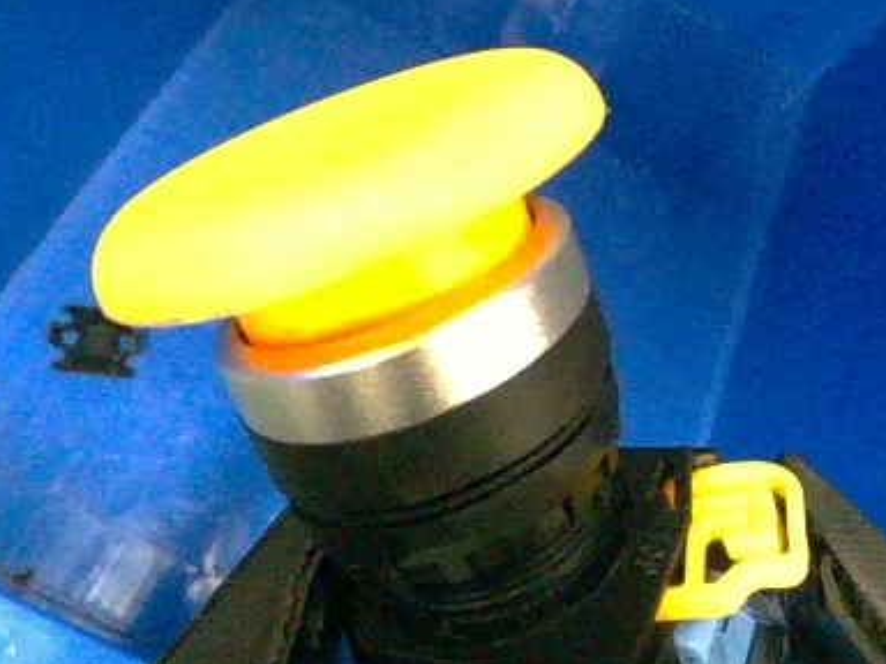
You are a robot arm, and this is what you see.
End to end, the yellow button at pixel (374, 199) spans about 0.041 metres.
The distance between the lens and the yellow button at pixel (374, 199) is 0.064 metres.
